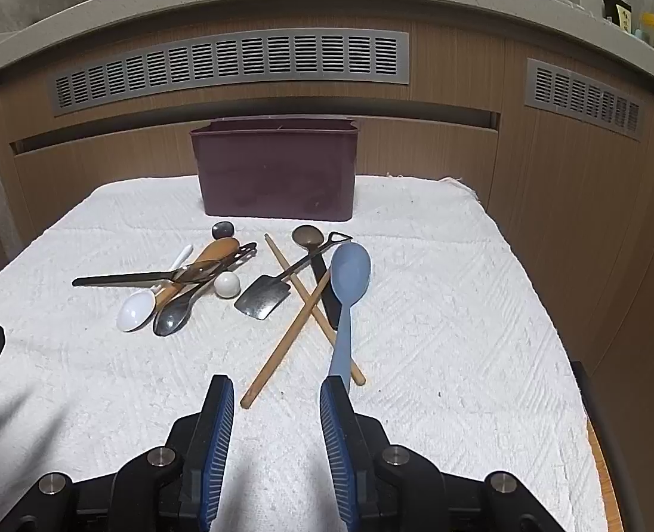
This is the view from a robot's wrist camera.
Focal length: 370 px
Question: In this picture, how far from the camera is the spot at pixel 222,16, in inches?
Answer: Close to 16.8 inches.

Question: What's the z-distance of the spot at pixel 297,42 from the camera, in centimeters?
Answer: Around 45.2 centimeters.

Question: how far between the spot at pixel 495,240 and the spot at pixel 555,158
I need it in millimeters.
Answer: Just about 299 millimeters.

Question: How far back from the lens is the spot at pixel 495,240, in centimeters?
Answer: I'd say 37.9 centimeters.

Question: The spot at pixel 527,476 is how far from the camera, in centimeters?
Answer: That's 16.1 centimeters.

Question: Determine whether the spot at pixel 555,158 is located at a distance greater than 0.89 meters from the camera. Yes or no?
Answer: no

